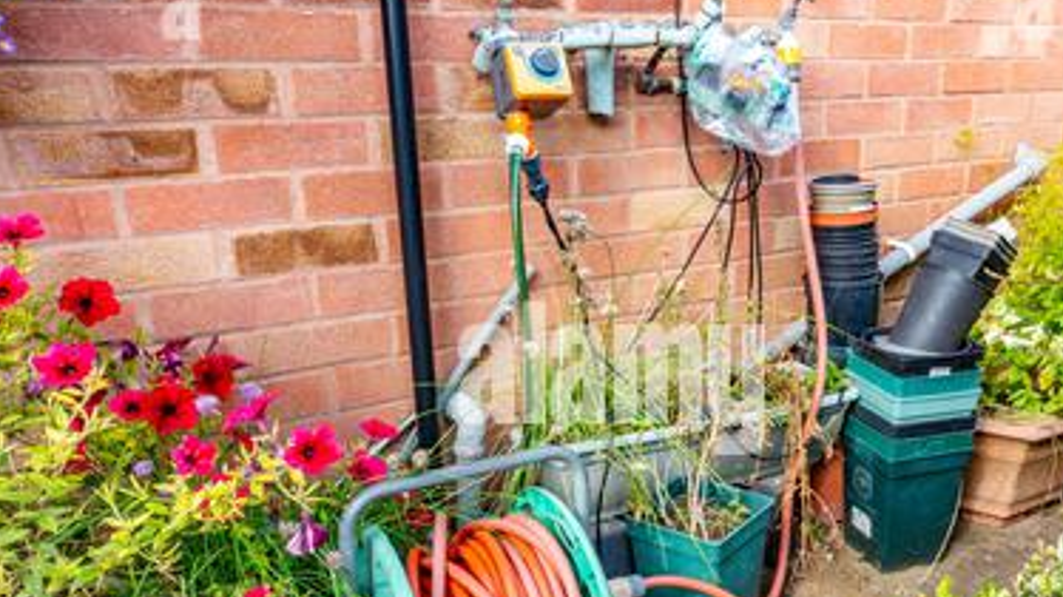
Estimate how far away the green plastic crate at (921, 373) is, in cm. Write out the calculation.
Endpoints: (846, 372), (980, 378)
True span ≈ 32.9 cm
Span in pixels = √((980 - 846)² + (378 - 372)²) = 134 px
Focal length ≈ 890 px
Distance from the camera = focal length × true span / span in pixels = 890 × 32.9 / 134 = 218.5 cm
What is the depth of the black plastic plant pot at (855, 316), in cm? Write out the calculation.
Endpoints: (844, 280), (844, 348)
True span ≈ 18.7 cm
Span in pixels = 348 - 280 = 68 px
Distance from the camera = focal length × true span / span in pixels = 890 × 18.7 / 68 = 244.8 cm
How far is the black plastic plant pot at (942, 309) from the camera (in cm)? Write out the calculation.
Endpoints: (960, 270), (922, 353)
True span ≈ 22.7 cm
Span in pixels = √((960 - 922)² + (353 - 270)²) = 91 px
Distance from the camera = focal length × true span / span in pixels = 890 × 22.7 / 91 = 222.0 cm
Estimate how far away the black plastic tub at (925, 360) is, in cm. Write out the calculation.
Endpoints: (852, 346), (979, 364)
True span ≈ 31.4 cm
Span in pixels = √((979 - 852)² + (364 - 346)²) = 128 px
Distance from the camera = focal length × true span / span in pixels = 890 × 31.4 / 128 = 218.3 cm
